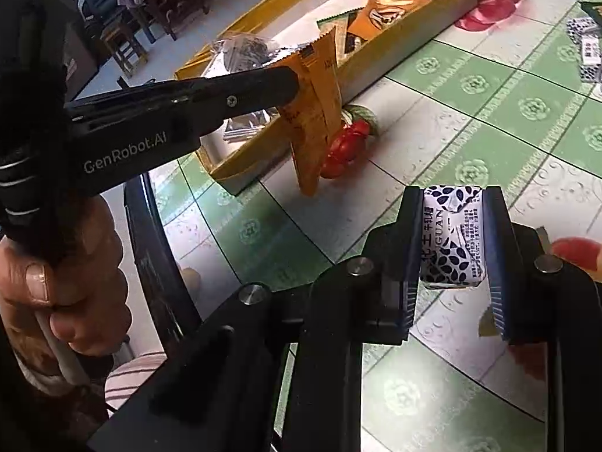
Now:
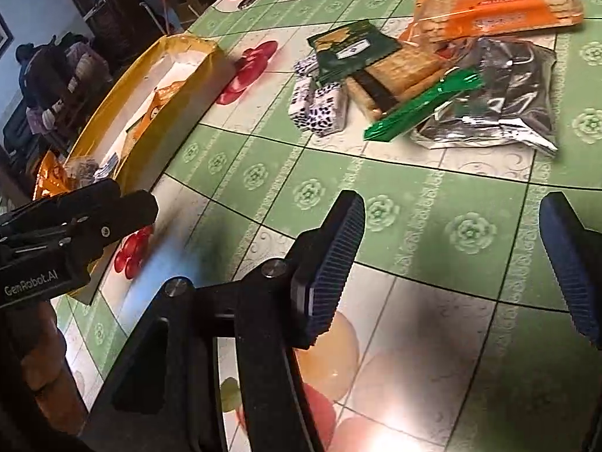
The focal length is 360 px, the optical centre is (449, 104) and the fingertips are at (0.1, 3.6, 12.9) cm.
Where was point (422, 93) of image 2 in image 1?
out of view
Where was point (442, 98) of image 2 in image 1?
out of view
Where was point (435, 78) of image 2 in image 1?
out of view
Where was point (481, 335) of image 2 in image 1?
out of view
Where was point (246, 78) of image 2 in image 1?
[491, 13]
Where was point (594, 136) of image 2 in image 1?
out of view
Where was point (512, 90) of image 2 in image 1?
out of view
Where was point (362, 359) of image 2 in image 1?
out of view
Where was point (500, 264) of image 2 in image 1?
out of view
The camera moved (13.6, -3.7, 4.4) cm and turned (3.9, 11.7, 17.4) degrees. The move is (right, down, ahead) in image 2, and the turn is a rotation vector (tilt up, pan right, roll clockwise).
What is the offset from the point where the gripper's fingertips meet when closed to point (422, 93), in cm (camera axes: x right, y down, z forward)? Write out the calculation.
Same point in image 1: out of view, so can't triangulate
Depth by eye ≈ 16.5 cm
Right of the camera = (x − centre x) × depth ÷ focal length = (422 − 449) × 16.5 ÷ 360 = -1.2 cm
Down from the camera = (y − centre y) × depth ÷ focal length = (93 − 104) × 16.5 ÷ 360 = -0.5 cm
From the fingertips = (right, down, depth) − fingertips = (-1.2, -0.5, 16.5) − (0.1, 3.6, 12.9) = (-1.3, -4.1, 3.6) cm
Between the fingers? no
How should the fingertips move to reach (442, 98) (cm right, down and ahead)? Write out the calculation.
Same point in image 1: out of view, so can't triangulate
Depth by eye ≈ 16.5 cm
Right of the camera = (x − centre x) × depth ÷ focal length = (442 − 449) × 16.5 ÷ 360 = -0.3 cm
Down from the camera = (y − centre y) × depth ÷ focal length = (98 − 104) × 16.5 ÷ 360 = -0.3 cm
From the fingertips = (right, down, depth) − fingertips = (-0.3, -0.3, 16.5) − (0.1, 3.6, 12.9) = (-0.4, -3.9, 3.6) cm
Between the fingers? no
